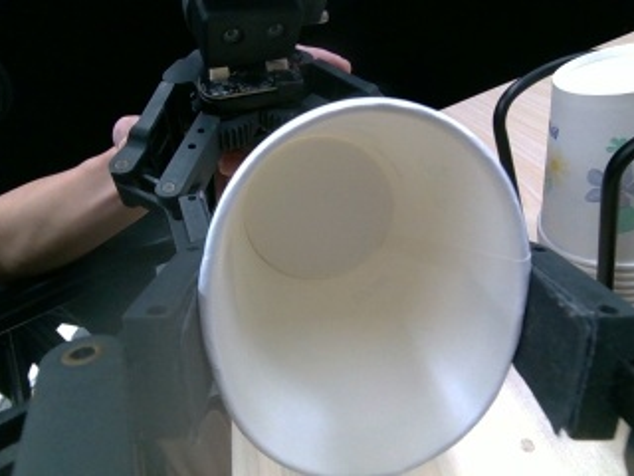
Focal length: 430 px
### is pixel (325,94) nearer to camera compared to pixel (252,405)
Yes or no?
no

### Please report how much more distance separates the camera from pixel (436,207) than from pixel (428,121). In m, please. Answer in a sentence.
I'd say 0.028 m.

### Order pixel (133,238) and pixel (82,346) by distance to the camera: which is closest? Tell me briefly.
pixel (82,346)

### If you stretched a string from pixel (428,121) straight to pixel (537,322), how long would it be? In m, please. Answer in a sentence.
They're about 0.043 m apart.

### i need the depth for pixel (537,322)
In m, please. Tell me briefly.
Close to 0.081 m.

